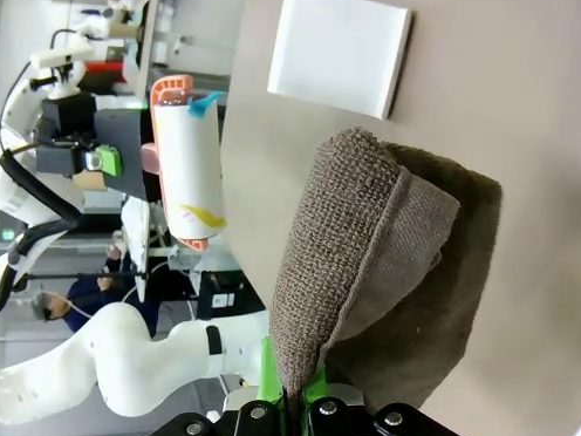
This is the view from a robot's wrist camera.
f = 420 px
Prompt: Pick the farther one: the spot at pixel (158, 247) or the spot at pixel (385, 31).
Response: The spot at pixel (158, 247)

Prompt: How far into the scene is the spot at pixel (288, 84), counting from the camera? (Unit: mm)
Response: Approximately 398 mm

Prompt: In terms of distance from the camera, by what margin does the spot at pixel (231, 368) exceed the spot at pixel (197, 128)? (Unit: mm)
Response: Approximately 458 mm

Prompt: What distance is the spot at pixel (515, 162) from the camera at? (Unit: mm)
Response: Approximately 270 mm

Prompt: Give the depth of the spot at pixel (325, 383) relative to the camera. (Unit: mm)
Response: Approximately 114 mm

